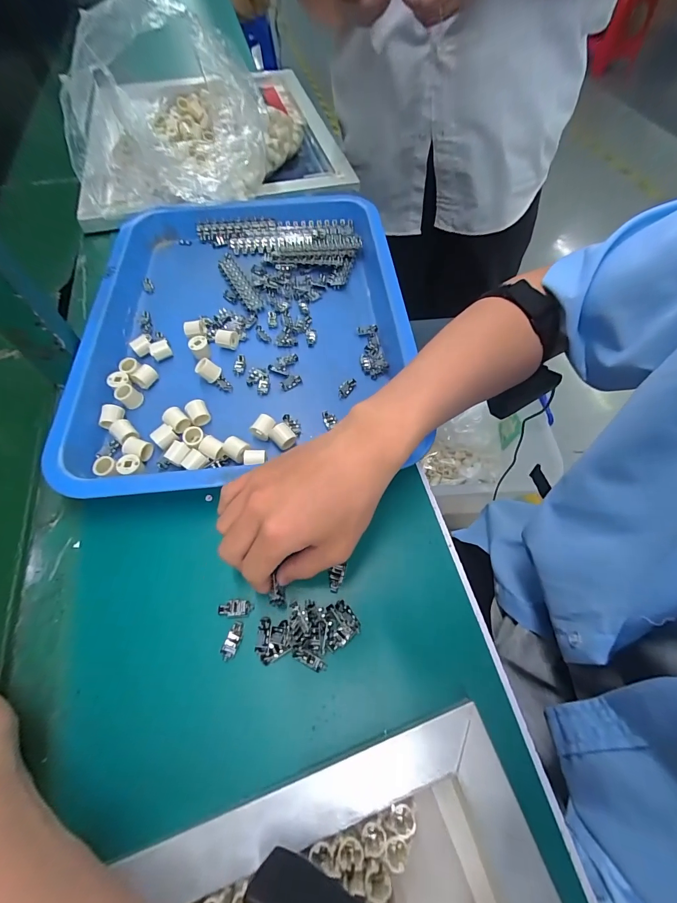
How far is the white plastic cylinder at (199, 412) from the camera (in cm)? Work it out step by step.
Endpoints: (191, 400), (204, 426)
Physical size ~ 2.8 cm
Size in the image = sqrt((204 - 191)**2 + (426 - 400)**2) = 29 px
Focal length ~ 370 px
Distance = focal length * physical size / size in the image = 370 * 2.8 / 29 = 35.7 cm
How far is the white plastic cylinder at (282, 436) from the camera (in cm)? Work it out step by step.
Endpoints: (274, 425), (294, 446)
Physical size ~ 2.7 cm
Size in the image = sqrt((294 - 274)**2 + (446 - 425)**2) = 29 px
Distance = focal length * physical size / size in the image = 370 * 2.7 / 29 = 34.4 cm
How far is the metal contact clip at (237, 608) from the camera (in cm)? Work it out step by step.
Endpoints: (218, 608), (252, 608)
Physical size ~ 2.7 cm
Size in the image = 252 - 218 = 34 px
Distance = focal length * physical size / size in the image = 370 * 2.7 / 34 = 29.4 cm
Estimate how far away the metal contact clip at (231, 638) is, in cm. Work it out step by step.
Endpoints: (241, 622), (224, 660)
Physical size ~ 3.1 cm
Size in the image = sqrt((241 - 224)**2 + (660 - 622)**2) = 42 px
Distance = focal length * physical size / size in the image = 370 * 3.1 / 42 = 27.3 cm
